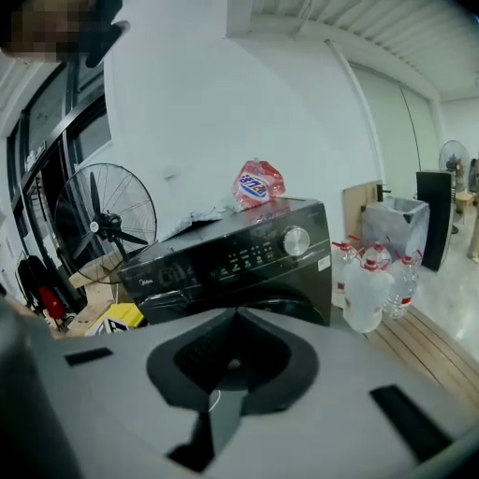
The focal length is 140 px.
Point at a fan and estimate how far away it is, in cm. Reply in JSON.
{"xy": [105, 220], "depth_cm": 70.7}
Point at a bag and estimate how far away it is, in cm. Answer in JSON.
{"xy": [255, 183], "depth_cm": 54.2}
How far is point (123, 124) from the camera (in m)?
0.775
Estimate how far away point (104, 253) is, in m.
1.087
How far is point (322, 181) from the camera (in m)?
1.040
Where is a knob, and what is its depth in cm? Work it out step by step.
Pixel: (296, 240)
Endpoints: (285, 252), (306, 231)
Apparent size = √((306 − 285)² + (252 − 231)²) = 30 px
Physical size ≈ 6.5 cm
Distance from the camera = focal length × physical size ÷ apparent size = 140 × 6.5 ÷ 30 = 30.3 cm
